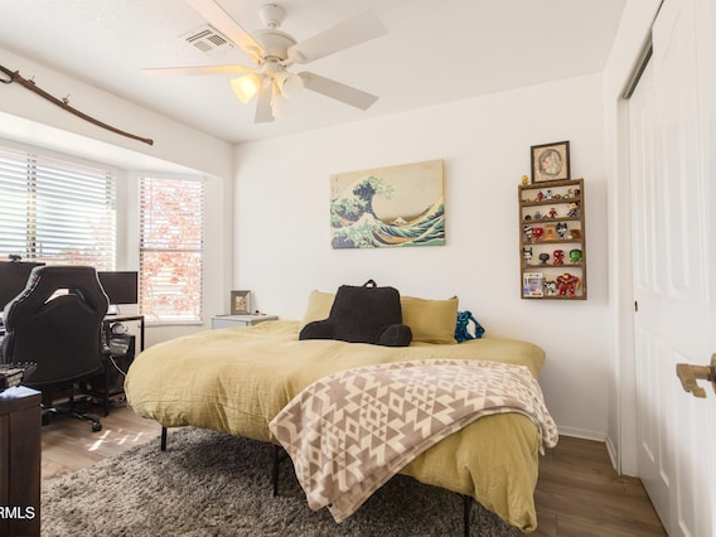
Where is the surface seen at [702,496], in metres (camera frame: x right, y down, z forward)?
(1.09, 0.72, 1.21)

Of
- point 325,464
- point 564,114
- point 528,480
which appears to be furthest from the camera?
point 564,114

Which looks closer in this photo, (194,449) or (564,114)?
(194,449)

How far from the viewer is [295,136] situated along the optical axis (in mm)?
3823

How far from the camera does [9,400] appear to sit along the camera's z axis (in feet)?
3.54

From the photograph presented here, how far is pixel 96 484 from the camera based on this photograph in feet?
6.31

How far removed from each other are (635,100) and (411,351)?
1824 mm

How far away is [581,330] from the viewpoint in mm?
2686

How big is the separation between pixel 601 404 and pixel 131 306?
417 cm

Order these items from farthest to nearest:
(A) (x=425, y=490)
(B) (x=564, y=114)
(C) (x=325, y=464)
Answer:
1. (B) (x=564, y=114)
2. (A) (x=425, y=490)
3. (C) (x=325, y=464)

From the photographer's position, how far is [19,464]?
1090 mm

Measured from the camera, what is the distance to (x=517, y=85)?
2.86 meters

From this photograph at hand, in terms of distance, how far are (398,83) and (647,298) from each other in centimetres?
212

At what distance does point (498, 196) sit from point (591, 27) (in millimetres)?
1150

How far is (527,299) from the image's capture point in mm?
2829

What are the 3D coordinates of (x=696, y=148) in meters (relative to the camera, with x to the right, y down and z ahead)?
(0.94, -0.34, 1.06)

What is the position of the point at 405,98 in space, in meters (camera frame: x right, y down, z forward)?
(0.38, -1.38, 3.06)

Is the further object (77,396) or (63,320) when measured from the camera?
(77,396)

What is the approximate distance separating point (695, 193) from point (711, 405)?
622 millimetres

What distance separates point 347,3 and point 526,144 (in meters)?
1.67

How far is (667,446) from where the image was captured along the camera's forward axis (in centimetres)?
157

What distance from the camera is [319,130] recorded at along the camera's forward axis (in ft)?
12.1

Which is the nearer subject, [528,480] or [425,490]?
[528,480]
